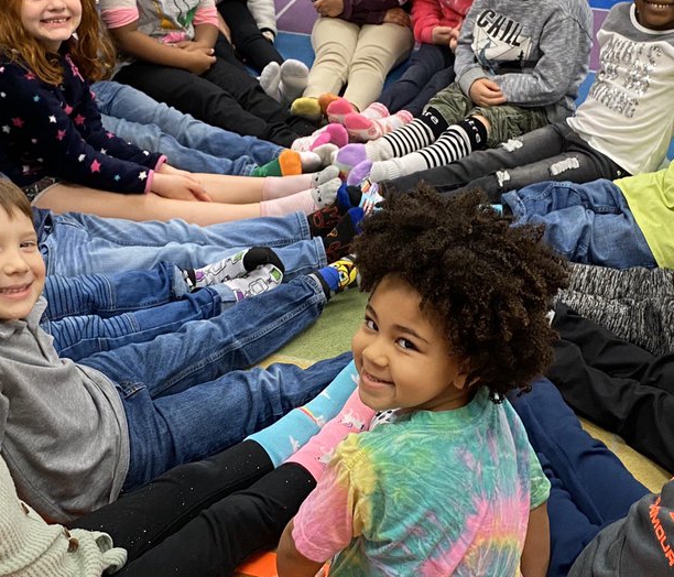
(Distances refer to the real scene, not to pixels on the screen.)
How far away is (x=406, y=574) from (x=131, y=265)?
4.55 feet

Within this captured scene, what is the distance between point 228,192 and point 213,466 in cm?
118

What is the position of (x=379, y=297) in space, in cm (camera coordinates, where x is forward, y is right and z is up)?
(141, 5, -1)

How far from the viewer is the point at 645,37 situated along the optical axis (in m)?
2.90

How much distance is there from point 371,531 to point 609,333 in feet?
3.89

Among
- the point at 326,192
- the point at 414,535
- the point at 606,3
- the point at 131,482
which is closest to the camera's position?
the point at 414,535

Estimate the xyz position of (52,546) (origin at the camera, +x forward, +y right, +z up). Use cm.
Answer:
(156, -41, -37)

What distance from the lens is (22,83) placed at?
265 cm

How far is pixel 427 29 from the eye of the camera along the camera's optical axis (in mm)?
3691

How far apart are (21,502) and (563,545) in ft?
2.82

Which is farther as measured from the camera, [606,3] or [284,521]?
[606,3]

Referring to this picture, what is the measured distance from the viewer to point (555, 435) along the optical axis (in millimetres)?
2038

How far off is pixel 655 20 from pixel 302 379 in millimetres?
1391

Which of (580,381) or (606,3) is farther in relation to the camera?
(606,3)

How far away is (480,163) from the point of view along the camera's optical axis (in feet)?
10.1

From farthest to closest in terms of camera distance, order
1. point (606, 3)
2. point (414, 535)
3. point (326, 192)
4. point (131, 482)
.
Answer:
point (606, 3), point (326, 192), point (131, 482), point (414, 535)

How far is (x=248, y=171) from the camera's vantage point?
3152mm

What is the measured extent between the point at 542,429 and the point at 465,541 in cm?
66

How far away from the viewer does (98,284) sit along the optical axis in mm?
2501

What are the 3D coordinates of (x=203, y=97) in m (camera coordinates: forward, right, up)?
(3.42, -0.41, 0.59)

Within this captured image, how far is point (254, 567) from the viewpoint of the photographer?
1.96 meters

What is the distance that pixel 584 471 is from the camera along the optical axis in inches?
78.0

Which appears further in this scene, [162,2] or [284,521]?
[162,2]
